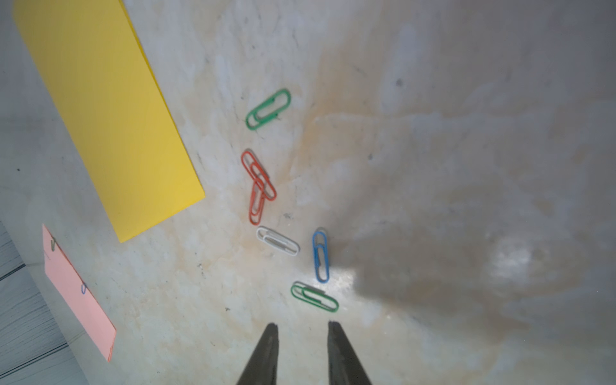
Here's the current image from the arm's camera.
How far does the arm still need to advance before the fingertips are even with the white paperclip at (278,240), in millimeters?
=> 36
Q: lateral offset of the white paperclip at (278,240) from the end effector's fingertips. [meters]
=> left: 0.016
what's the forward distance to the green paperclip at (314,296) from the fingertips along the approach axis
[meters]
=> 0.024
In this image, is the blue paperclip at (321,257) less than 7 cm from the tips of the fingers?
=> yes
